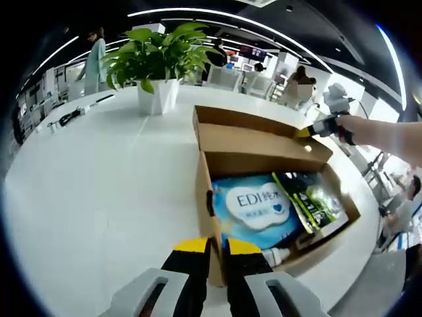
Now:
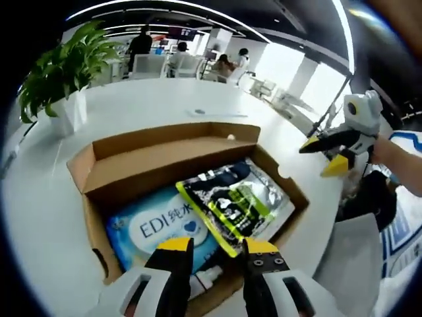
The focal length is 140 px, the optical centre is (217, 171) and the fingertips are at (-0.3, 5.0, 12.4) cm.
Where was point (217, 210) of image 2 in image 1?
[299, 200]
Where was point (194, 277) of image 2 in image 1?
[270, 251]
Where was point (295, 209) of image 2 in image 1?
[348, 220]
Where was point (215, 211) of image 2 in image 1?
[298, 200]
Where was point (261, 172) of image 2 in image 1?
[327, 186]
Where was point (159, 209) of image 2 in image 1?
[255, 188]
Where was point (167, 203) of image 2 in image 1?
[261, 186]
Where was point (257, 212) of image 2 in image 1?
[324, 211]
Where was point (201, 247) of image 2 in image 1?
[281, 226]
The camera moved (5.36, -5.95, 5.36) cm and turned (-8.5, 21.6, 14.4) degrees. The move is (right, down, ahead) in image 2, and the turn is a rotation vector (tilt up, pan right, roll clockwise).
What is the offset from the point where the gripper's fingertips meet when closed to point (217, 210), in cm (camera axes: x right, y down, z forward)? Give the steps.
Same point in image 1: (299, 200)
Lens distortion: large, but it has little effect on this depth
With the camera's turn undone = (299, 200) rotated by (8.5, -21.6, -14.4) degrees = (240, 164)
Parallax in y = 164 − 210 = -46 px
Pixels from centre = 164 − 171 = -7 px
Depth = (focal length × move down − pixels from centre × move ahead) ÷ parallax = (140 × (-5.95) − (-7) × 5.36) ÷ (-46) = (-833 − (-37.52)) ÷ (-46) = -795.48 ÷ (-46) = 17.3 cm
Right of the camera ≈ 0.0 cm
Down from the camera ≈ 5.0 cm
From the fingertips = (right, down, depth) − fingertips = (0.0, 5.0, 17.3) − (-0.3, 5.0, 12.4) = (0.3, 0.0, 4.9) cm
Between the fingers? no
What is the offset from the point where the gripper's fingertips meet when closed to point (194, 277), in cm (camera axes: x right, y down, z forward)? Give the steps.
Same point in image 1: (270, 251)
Lens distortion: too large to triangulate
Depth by eye ≈ 13.1 cm
Right of the camera ≈ -2.8 cm
Down from the camera ≈ 12.7 cm
From the fingertips = (right, down, depth) − fingertips = (-2.8, 12.7, 13.1) − (-0.3, 5.0, 12.4) = (-2.5, 7.7, 0.7) cm
Between the fingers? no
